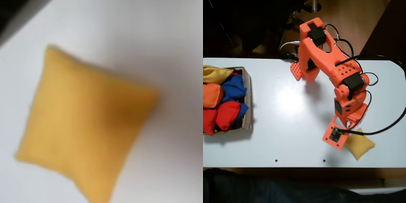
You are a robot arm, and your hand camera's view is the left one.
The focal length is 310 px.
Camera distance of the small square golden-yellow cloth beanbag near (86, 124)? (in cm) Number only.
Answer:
20.5
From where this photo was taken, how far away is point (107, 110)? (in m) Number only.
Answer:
0.200
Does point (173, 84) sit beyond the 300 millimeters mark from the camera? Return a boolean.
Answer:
false
